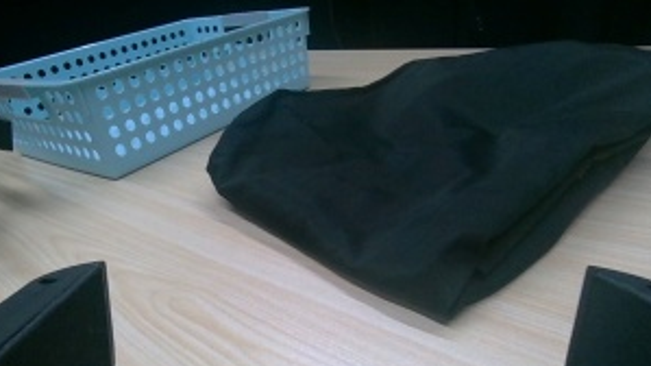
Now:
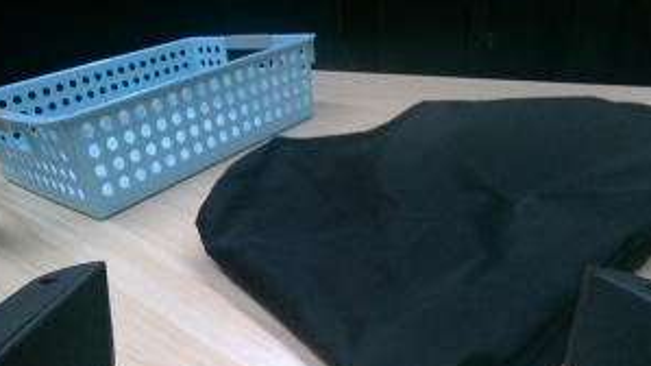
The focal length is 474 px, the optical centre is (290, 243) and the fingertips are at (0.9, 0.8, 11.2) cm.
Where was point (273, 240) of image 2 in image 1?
[279, 176]
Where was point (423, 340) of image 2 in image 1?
[416, 238]
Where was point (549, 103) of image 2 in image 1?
[528, 49]
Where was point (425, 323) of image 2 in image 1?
[417, 226]
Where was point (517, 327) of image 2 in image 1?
[497, 218]
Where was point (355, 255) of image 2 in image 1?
[354, 183]
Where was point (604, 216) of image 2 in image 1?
[574, 133]
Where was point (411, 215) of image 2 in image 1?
[403, 150]
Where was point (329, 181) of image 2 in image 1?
[328, 128]
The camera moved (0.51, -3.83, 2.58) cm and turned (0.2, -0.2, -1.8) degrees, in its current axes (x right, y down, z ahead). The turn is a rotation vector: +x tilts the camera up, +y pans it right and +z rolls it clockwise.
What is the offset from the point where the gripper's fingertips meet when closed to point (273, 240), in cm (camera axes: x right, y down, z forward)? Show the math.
Match in image 1: (279, 176)
Lens distortion: small
Corrected for the turn = (279, 176) rotated by (-0.2, 0.2, 1.8) degrees = (283, 177)
Parallax in y = 177 - 240 = -63 px
Pixels from centre = 177 - 243 = -66 px
Depth = (focal length · move down - pixels from centre · move ahead) / parallax = (474 · (-3.83) - (-66) · 2.58) / (-63) = (-1815.42 - (-170.28)) / (-63) = -1645.14 / (-63) = 26.1 cm
Right of the camera = (x - centre x) · depth / focal length = (273 - 290) · 26.1 / 474 = -0.9 cm
Down from the camera = (y - centre y) · depth / focal length = (240 - 243) · 26.1 / 474 = -0.2 cm
Offset = (right, down, depth) - fingertips = (-0.9, -0.2, 26.1) - (0.9, 0.8, 11.2) = (-1.8, -1.0, 14.9) cm
Is that point where the fingertips would close? no
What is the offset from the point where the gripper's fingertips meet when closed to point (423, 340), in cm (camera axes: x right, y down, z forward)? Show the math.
Match in image 1: (416, 238)
Lens distortion: small
Corrected for the turn = (416, 238) rotated by (-0.2, 0.2, 1.8) degrees = (418, 244)
Parallax in y = 244 - 340 = -96 px
Pixels from centre = 244 - 243 = 1 px
Depth = (focal length · move down - pixels from centre · move ahead) / parallax = (474 · (-3.83) - 1 · 2.58) / (-96) = (-1815.42 - 2.58) / (-96) = -1818 / (-96) = 18.9 cm
Right of the camera = (x - centre x) · depth / focal length = (423 - 290) · 18.9 / 474 = 5.3 cm
Down from the camera = (y - centre y) · depth / focal length = (340 - 243) · 18.9 / 474 = 3.9 cm
Offset = (right, down, depth) - fingertips = (5.3, 3.9, 18.9) - (0.9, 0.8, 11.2) = (4.4, 3.1, 7.7) cm
Is that point where the fingertips would close? no
